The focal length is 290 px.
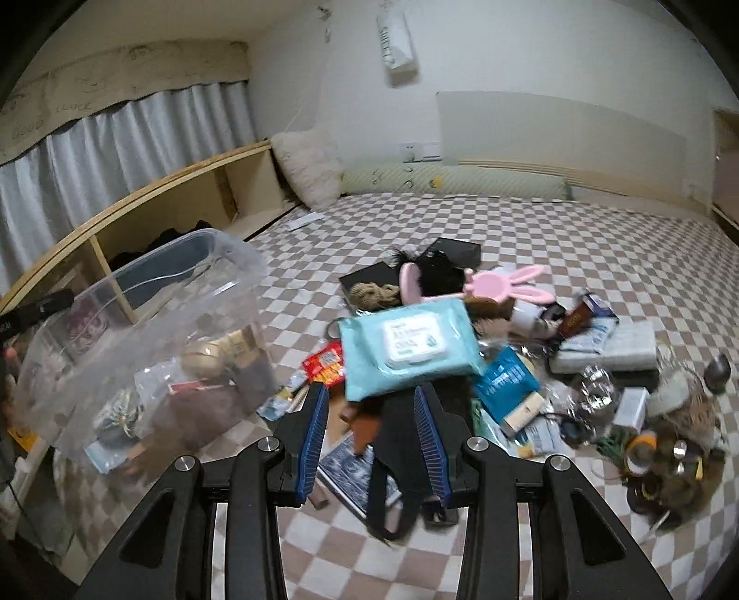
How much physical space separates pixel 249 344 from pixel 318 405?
25.2 cm

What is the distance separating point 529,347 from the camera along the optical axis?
1.057 ft

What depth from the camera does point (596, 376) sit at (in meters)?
0.240

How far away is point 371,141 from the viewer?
1.036 metres

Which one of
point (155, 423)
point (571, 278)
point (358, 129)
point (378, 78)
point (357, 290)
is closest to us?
point (155, 423)

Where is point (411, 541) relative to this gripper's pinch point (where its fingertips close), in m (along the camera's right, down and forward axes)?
(0.035, 0.169, 0.071)

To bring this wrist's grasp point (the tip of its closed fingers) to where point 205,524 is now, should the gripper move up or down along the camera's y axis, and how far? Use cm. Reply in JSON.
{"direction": "down", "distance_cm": 2.0}

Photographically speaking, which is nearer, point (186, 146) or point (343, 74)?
point (186, 146)

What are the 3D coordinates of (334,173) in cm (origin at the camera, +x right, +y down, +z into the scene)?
(-14.4, -55.8, 100.1)

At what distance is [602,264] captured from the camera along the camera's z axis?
18.75 inches

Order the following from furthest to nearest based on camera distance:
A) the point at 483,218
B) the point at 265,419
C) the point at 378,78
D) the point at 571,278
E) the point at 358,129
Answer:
1. the point at 358,129
2. the point at 378,78
3. the point at 483,218
4. the point at 571,278
5. the point at 265,419

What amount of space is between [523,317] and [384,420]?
20.3 centimetres

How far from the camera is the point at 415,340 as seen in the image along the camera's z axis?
30.0cm

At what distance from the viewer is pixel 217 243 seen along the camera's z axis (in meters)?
0.376

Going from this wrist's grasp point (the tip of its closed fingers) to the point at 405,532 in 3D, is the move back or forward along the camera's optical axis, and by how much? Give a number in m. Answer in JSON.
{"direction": "forward", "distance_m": 0.076}

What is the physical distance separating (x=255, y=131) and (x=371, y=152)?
24.68 inches

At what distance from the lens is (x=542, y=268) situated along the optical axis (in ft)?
1.244

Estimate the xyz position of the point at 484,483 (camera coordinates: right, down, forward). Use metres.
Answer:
(0.029, 0.043, 0.061)

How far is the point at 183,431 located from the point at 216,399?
6.5 centimetres

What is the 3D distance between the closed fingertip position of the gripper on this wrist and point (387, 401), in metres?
0.166

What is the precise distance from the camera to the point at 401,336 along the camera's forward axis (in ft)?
1.001

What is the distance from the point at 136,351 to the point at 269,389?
8.20 inches

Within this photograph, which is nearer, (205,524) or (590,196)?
(205,524)

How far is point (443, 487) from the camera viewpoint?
0.217ft

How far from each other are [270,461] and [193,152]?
1.241 metres

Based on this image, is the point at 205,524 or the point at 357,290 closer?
the point at 205,524

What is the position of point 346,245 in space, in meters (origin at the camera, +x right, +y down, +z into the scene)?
(-0.066, -0.186, 0.718)
